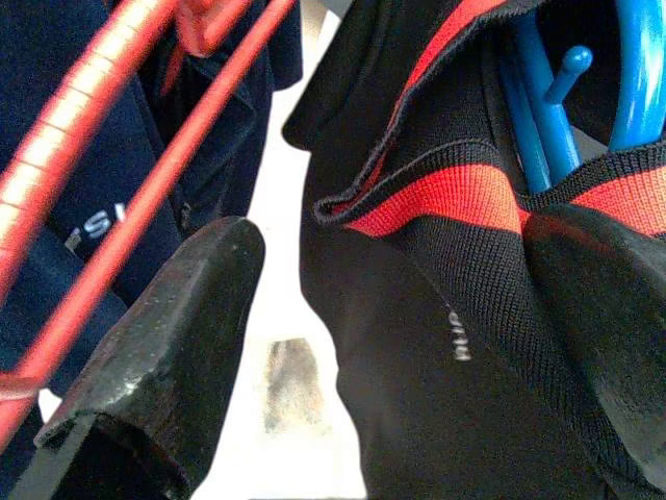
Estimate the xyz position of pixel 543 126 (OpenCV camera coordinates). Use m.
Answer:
(0.060, -0.033, 0.117)

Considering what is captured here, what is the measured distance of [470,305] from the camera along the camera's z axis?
0.091 meters

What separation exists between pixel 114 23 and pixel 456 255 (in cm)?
10.7

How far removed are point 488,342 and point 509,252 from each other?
0.065ft

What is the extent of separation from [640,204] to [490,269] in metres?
0.032

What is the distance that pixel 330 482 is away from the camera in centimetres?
72.2

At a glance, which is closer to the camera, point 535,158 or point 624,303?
point 624,303

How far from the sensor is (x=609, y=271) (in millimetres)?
72

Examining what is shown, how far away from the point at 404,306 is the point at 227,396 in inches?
3.19

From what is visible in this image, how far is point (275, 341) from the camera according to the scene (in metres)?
0.824

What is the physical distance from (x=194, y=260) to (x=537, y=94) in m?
0.105

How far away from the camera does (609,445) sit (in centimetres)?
7.0

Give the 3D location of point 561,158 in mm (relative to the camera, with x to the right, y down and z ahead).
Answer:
(62, -22, 111)

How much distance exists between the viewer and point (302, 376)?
31.60 inches

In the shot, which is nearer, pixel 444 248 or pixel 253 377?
pixel 444 248

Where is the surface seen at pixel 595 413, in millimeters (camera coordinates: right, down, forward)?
(49, 32, 76)

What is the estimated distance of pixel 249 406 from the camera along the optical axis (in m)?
0.750

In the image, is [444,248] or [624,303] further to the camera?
[444,248]

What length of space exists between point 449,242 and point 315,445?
75.0 centimetres

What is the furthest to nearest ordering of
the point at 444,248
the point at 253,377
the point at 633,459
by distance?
1. the point at 253,377
2. the point at 444,248
3. the point at 633,459

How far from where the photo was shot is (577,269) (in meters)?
0.080

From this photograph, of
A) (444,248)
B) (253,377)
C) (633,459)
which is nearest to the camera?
(633,459)

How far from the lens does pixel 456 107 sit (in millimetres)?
122
